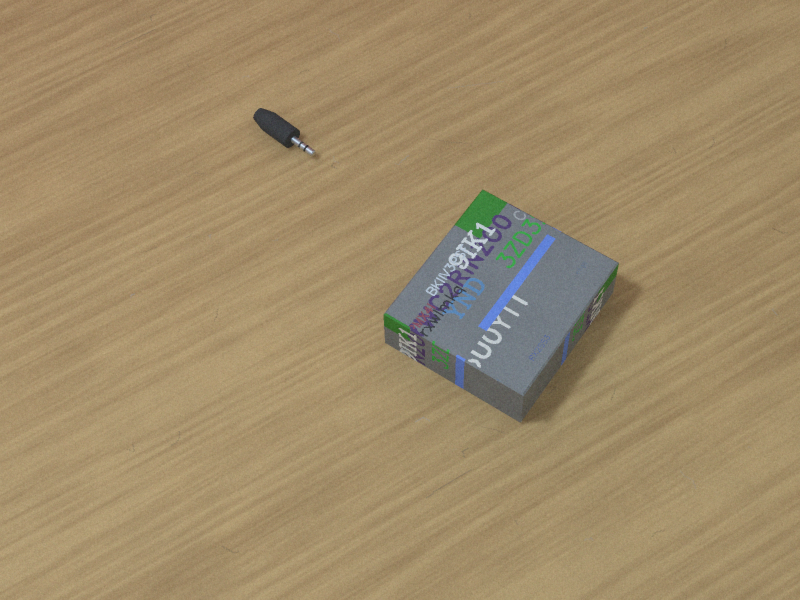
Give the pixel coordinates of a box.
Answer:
[500,304]

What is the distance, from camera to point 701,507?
0.624 meters

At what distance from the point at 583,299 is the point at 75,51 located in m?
0.293

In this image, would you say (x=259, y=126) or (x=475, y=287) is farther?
(x=259, y=126)

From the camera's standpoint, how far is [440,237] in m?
0.695

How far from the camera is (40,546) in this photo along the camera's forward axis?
2.036ft

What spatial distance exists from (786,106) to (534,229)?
157 millimetres

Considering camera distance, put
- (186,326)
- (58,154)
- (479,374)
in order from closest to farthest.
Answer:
(479,374)
(186,326)
(58,154)

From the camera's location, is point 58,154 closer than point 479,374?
No

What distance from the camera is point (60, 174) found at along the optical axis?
28.23 inches

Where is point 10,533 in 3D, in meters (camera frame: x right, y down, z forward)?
(-0.161, 0.097, 0.624)

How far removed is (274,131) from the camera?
2.353 feet

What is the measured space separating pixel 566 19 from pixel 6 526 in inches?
14.47

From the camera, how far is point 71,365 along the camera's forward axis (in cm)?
66.4

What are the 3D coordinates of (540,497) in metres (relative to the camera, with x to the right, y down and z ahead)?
(0.059, 0.082, 0.628)

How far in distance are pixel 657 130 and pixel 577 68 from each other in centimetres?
5.3

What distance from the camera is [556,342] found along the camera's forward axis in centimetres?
63.5

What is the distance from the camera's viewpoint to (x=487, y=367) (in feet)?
2.065
